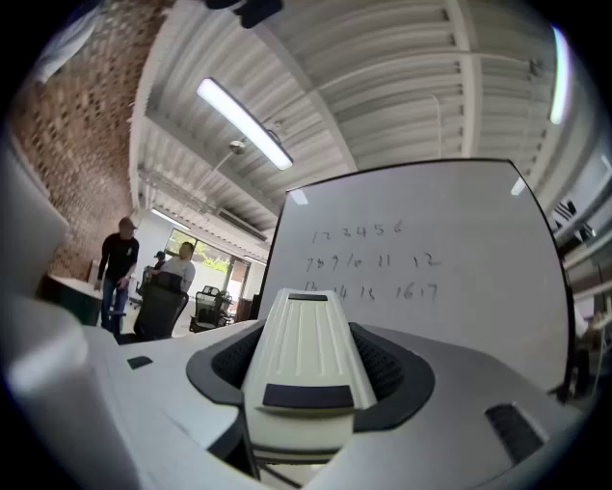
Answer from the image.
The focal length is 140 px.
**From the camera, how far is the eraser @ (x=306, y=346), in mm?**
77

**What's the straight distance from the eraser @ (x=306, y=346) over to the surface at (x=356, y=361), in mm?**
30

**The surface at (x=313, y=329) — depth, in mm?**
91

